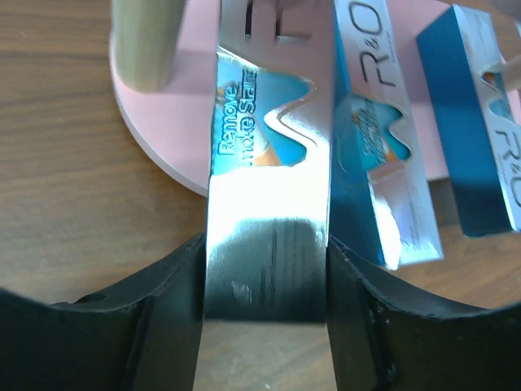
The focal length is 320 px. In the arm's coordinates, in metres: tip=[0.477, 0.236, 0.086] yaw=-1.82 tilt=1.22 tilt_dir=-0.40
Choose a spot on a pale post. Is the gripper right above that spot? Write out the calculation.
Pale post: at (146, 41)
Where the gripper would land: (264, 239)
Gap right in the image ~ -0.061 m
Gap up in the image ~ 0.087 m
Image right, in the arm's axes = (cos(yaw), sin(yaw)) = (cos(-1.82), sin(-1.82)) = (-0.247, -0.969)
Image up, in the arm's axes = (-sin(yaw), cos(yaw)) = (0.969, -0.247)
Move = gap right * image right + gap up * image up = -0.061 * (-0.247, -0.969) + 0.087 * (0.969, -0.247) = (0.099, 0.038) m
Target = tip + move = (0.477, 0.236) + (0.099, 0.038) = (0.576, 0.274) m
Length of the move = sqrt(0.099**2 + 0.038**2) = 0.106 m
Lined up (within 0.02 m)? 0.106 >= 0.02, so no
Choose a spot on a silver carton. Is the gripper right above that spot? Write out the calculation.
Silver carton: at (269, 187)
Where the gripper would land: (264, 239)
Gap right in the image ~ -0.011 m
Gap up in the image ~ 0.012 m
Image right, in the arm's axes = (cos(yaw), sin(yaw)) = (cos(-1.82), sin(-1.82)) = (-0.247, -0.969)
Image up, in the arm's axes = (-sin(yaw), cos(yaw)) = (0.969, -0.247)
Move = gap right * image right + gap up * image up = -0.011 * (-0.247, -0.969) + 0.012 * (0.969, -0.247) = (0.014, 0.008) m
Target = tip + move = (0.477, 0.236) + (0.014, 0.008) = (0.491, 0.244) m
Length of the move = sqrt(0.014**2 + 0.008**2) = 0.016 m
Lined up (within 0.02 m)? 0.016 < 0.02, so yes
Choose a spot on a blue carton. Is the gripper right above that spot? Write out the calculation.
Blue carton: at (375, 147)
Where the gripper would land: (264, 239)
Gap right in the image ~ 0.069 m
Gap up in the image ~ 0.058 m
Image right, in the arm's axes = (cos(yaw), sin(yaw)) = (cos(-1.82), sin(-1.82)) = (-0.247, -0.969)
Image up, in the arm's axes = (-sin(yaw), cos(yaw)) = (0.969, -0.247)
Move = gap right * image right + gap up * image up = 0.069 * (-0.247, -0.969) + 0.058 * (0.969, -0.247) = (0.039, -0.081) m
Target = tip + move = (0.477, 0.236) + (0.039, -0.081) = (0.516, 0.155) m
Length of the move = sqrt(0.039**2 + (-0.081)**2) = 0.090 m
Lined up (within 0.02 m)? 0.090 >= 0.02, so no
